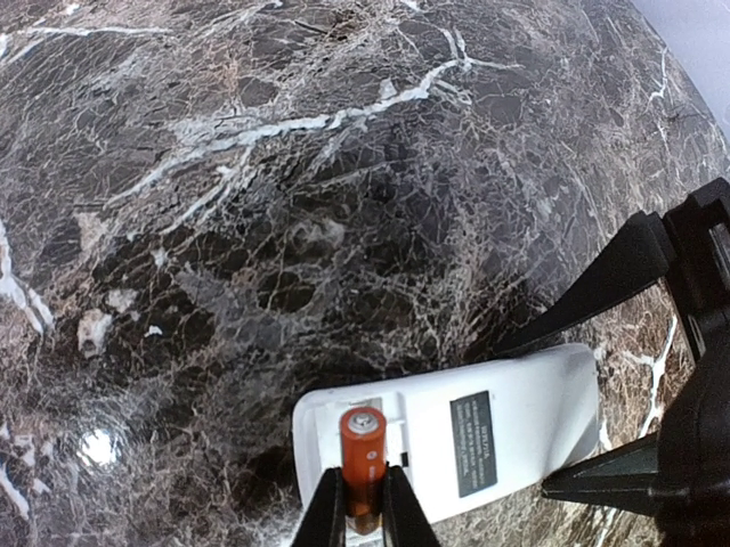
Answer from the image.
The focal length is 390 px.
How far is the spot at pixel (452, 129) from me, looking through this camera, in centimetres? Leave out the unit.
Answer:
17.2
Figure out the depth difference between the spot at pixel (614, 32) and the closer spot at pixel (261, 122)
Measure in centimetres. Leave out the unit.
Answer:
12.4
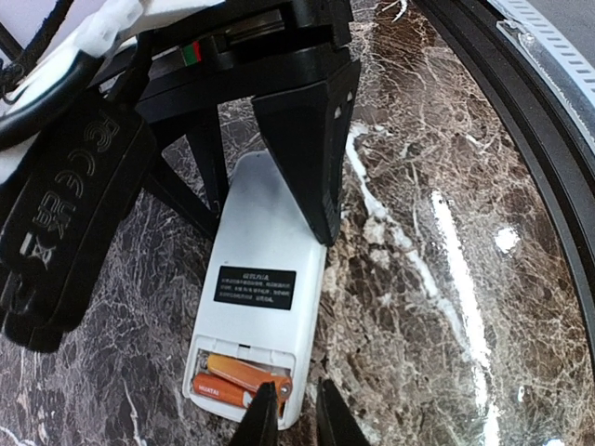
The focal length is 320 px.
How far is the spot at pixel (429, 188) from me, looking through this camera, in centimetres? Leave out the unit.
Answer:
15.4
